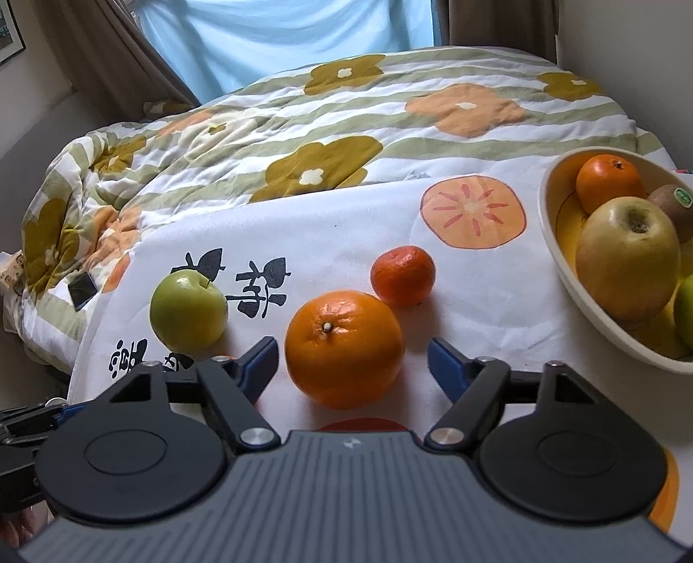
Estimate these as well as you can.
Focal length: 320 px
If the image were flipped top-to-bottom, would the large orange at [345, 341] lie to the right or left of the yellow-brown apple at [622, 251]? Left.
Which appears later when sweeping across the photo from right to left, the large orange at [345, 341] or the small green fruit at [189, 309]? The small green fruit.
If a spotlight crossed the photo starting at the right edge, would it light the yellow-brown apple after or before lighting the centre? Before.
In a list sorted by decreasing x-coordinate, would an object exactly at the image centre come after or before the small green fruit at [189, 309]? Before.
